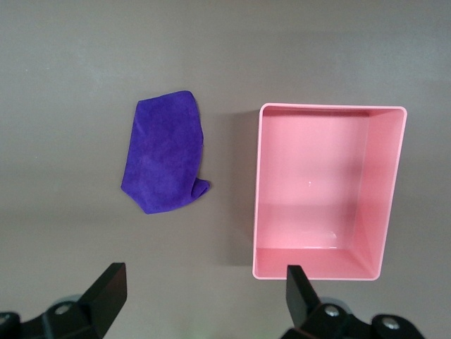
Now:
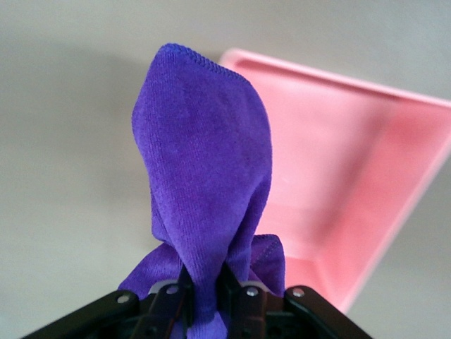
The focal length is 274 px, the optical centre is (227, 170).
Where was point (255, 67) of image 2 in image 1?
[272, 113]
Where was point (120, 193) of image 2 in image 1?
[193, 217]
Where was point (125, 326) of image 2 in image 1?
on the gripper
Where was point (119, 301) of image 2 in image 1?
on the gripper
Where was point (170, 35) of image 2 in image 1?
[217, 105]
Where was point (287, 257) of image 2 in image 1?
[327, 249]
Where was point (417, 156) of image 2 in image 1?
[389, 143]
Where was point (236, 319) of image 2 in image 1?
on the gripper
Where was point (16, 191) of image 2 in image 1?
[120, 229]
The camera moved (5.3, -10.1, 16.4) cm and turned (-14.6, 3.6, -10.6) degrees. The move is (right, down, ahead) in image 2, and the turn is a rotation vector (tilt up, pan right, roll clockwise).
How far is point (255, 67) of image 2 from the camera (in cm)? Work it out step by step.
In image 1: (272, 113)
Lens distortion: small
Without the rotation = (272, 113) rotated by (14.6, -3.6, 10.6) degrees = (275, 45)
Shift in y = 45 - 67 = -22 px
Pixels from centre = 45 - 170 = -125 px
Depth = (focal length * move down - pixels from centre * move ahead) / shift = (274 * (-10.1) - (-125) * 16.4) / (-22) = (-2767.4 - (-2050)) / (-22) = -717.4 / (-22) = 32.6 cm
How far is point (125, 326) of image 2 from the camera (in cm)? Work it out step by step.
In image 1: it moves with the camera, so can't triangulate
Estimated depth: about 10.5 cm
